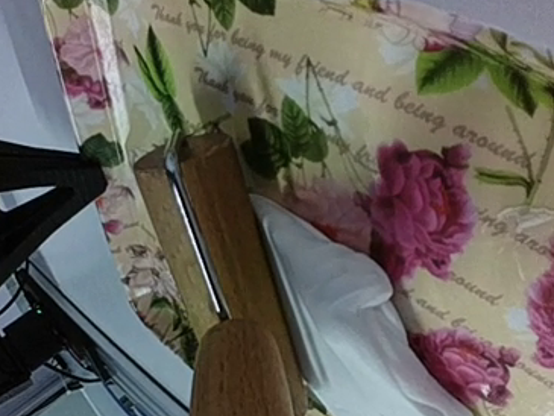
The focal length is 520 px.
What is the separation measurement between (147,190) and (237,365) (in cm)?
5.6

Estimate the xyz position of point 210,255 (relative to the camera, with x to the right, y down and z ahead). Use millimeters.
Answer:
(-18, 13, 144)

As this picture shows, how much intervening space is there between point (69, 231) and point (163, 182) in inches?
10.81

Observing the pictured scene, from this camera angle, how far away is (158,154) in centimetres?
14.2

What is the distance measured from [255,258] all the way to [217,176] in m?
0.028

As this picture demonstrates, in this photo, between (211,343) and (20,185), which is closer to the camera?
(211,343)

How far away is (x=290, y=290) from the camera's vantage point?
0.165 meters

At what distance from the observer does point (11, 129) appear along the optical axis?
341 millimetres

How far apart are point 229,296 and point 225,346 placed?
2.5 cm

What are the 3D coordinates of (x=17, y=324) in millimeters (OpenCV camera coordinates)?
(-305, 131, 551)

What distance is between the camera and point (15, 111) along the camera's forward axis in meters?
0.308

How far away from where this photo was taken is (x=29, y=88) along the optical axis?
0.271m

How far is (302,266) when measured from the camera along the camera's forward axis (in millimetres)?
160

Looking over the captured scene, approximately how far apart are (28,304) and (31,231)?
17.85 inches

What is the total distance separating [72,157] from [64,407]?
2.633 ft

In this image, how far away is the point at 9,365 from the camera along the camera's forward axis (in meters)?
0.517

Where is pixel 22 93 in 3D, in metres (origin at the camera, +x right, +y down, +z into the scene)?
(-0.151, -0.071, 0.284)

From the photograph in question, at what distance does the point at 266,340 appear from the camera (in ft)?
0.427

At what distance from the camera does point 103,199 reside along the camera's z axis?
0.255 m
